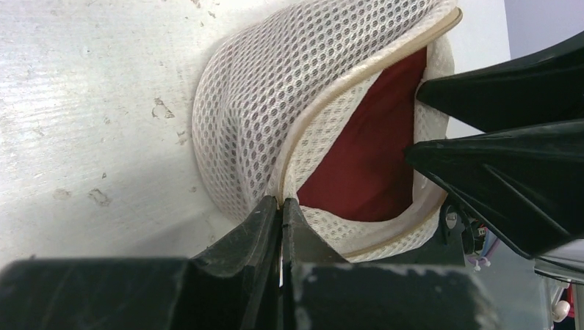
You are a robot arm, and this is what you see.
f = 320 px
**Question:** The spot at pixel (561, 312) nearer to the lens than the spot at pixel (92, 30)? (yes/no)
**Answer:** no

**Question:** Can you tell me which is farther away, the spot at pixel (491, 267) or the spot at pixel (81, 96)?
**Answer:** The spot at pixel (491, 267) is more distant.

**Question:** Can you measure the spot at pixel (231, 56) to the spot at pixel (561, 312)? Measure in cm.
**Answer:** My estimate is 104.1 cm.

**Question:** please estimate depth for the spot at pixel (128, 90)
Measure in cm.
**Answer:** About 17.8 cm.

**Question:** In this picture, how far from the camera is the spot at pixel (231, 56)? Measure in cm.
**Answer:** 18.6 cm.

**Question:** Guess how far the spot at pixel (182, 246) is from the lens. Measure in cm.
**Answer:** The depth is 19.6 cm.

